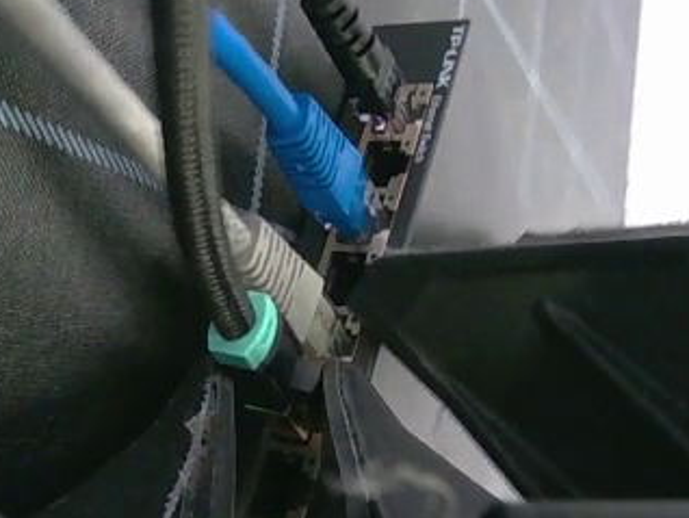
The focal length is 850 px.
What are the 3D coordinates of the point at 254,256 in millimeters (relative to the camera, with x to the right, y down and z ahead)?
(-14, 0, 135)

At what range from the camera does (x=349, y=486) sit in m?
0.100

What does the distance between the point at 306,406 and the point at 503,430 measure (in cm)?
3.3

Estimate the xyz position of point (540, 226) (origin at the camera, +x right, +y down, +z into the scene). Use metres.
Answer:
(0.089, -0.015, 0.395)

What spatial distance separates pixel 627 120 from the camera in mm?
640

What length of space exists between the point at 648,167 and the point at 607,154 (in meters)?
0.187

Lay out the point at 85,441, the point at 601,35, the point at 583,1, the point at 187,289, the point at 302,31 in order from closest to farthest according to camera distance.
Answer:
the point at 85,441 < the point at 187,289 < the point at 302,31 < the point at 583,1 < the point at 601,35

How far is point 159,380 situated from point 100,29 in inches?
2.22

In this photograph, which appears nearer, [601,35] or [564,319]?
[564,319]

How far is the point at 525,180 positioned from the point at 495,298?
0.763ft

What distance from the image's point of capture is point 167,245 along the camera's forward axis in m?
0.140

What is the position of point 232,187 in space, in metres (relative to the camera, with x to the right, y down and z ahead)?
(-0.021, -0.013, 0.158)

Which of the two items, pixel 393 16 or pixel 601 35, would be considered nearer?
pixel 393 16

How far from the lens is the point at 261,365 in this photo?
131mm

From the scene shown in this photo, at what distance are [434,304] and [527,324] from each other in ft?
0.055

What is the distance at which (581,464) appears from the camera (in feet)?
0.436

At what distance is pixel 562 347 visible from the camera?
0.136 metres

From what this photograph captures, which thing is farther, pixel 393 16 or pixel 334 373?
pixel 393 16

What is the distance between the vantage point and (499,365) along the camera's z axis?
14.1cm

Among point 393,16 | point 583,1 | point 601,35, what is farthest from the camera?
point 601,35

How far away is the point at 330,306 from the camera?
0.155 m

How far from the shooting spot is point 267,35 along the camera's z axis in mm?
167
